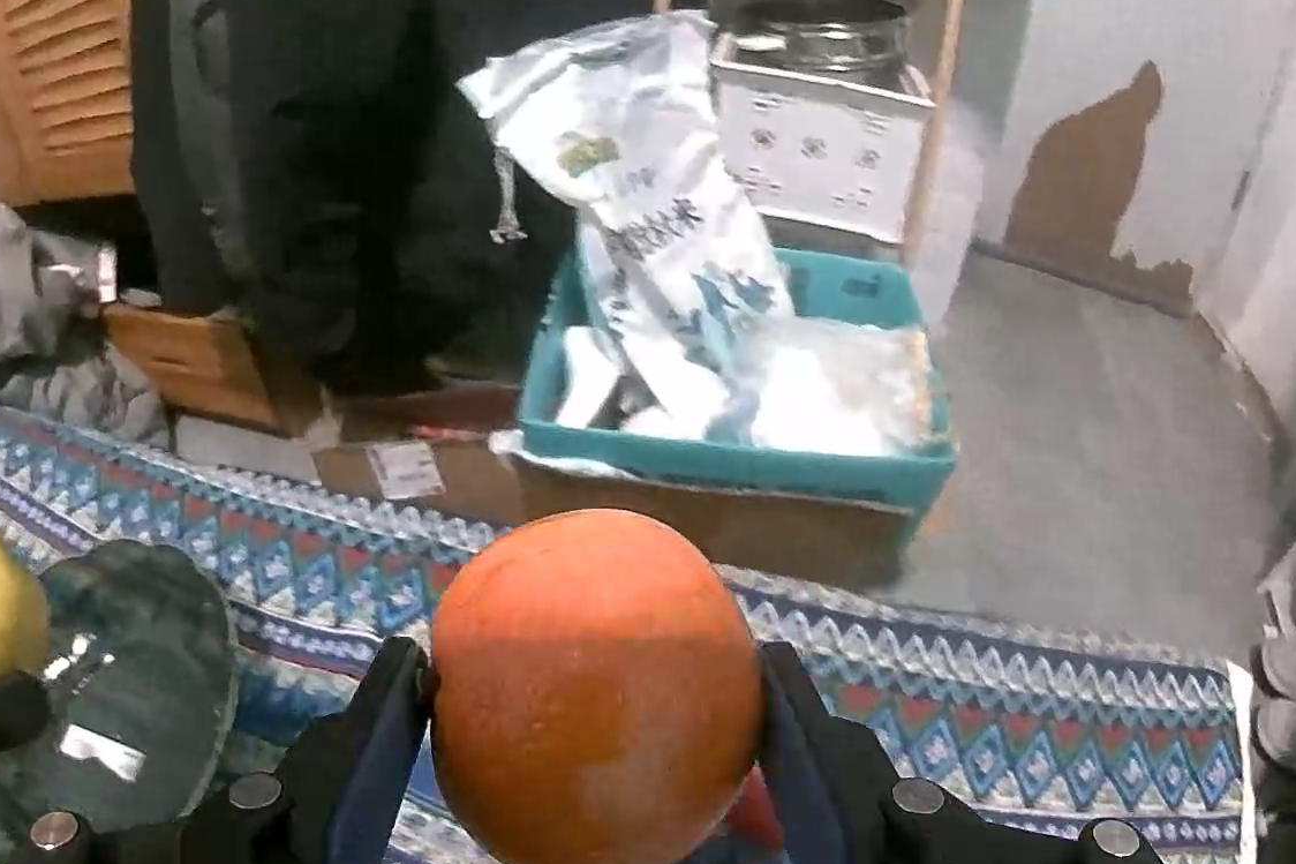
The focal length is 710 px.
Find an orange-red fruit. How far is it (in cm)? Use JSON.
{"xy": [601, 699], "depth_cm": 9.1}
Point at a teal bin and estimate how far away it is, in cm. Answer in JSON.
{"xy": [837, 287], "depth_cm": 68.0}
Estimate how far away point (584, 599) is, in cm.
9.8
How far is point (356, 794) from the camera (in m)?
0.075
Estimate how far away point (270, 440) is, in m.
1.023
